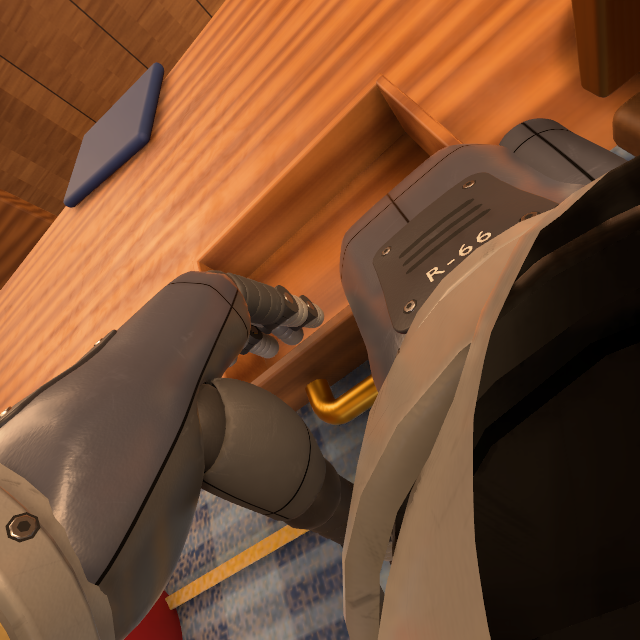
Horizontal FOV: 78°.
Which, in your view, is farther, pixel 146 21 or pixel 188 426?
pixel 146 21

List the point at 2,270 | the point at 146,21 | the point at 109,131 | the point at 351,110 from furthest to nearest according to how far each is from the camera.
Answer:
the point at 146,21 > the point at 2,270 > the point at 109,131 > the point at 351,110

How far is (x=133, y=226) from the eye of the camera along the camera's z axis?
25.01 inches

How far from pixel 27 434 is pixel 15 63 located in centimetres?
341.6

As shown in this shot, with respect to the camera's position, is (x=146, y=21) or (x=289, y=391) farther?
(x=146, y=21)

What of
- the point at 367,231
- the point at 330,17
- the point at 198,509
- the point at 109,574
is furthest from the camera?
the point at 330,17

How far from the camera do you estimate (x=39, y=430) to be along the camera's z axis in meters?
0.07

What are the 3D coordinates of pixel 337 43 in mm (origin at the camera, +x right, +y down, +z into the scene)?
(20, -323, 457)

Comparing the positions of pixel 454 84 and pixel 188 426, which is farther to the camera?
pixel 454 84

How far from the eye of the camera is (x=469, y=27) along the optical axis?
0.34 meters

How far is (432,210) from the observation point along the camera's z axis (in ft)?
0.31

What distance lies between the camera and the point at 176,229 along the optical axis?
54.2cm

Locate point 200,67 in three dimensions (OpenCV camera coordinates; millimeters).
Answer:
(-212, -448, 695)

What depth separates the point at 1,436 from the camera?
70 mm

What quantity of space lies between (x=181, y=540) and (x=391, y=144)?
1.079 feet

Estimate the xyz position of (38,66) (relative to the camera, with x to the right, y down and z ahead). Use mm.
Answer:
(-1789, -1611, 2490)

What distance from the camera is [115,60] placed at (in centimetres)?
259.9

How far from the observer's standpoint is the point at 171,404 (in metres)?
0.08

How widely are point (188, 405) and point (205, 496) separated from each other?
0.918ft

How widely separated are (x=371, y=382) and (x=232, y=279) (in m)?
0.12

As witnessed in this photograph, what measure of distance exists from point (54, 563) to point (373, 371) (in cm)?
6.2

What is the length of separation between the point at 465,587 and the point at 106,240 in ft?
2.57

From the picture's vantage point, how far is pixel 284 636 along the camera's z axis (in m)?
0.25
